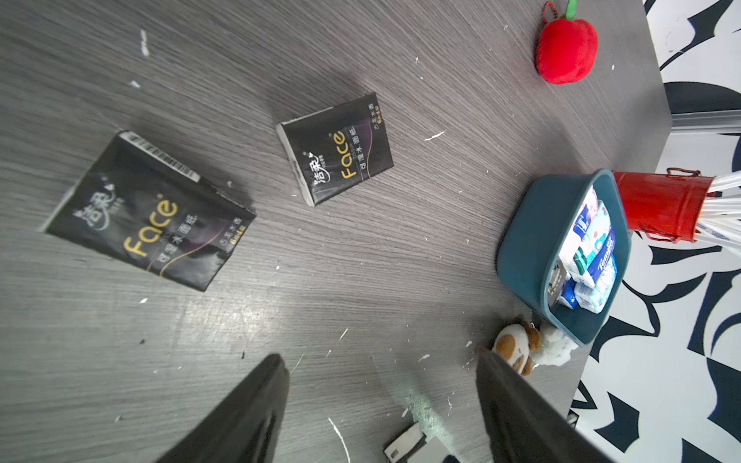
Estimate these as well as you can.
<question>Project the fingertip-to-storage box located at (528, 240) vector onto the approach axis: how long is it (centimeters)? No need to be exact.</question>
<answer>About 18 cm.</answer>
<question>How far must I translate sideways so my jaws align with the storage box located at (528, 240) (centimeters)? No need to be exact.</question>
<answer>Right by 16 cm.</answer>
